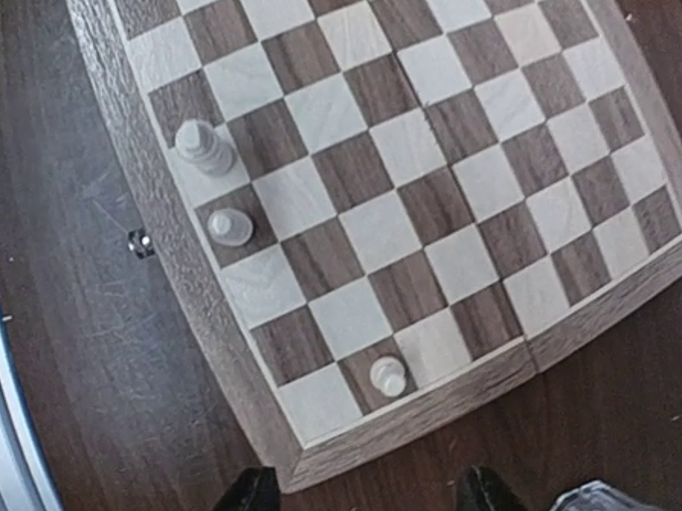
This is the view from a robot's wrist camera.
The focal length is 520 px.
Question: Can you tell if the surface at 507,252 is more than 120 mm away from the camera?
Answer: yes

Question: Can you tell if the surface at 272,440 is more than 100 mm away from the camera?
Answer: yes

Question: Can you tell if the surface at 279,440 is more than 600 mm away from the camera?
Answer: no

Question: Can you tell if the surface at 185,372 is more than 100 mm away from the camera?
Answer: yes

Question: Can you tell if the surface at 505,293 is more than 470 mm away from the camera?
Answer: no

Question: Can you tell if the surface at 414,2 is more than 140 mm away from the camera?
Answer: yes

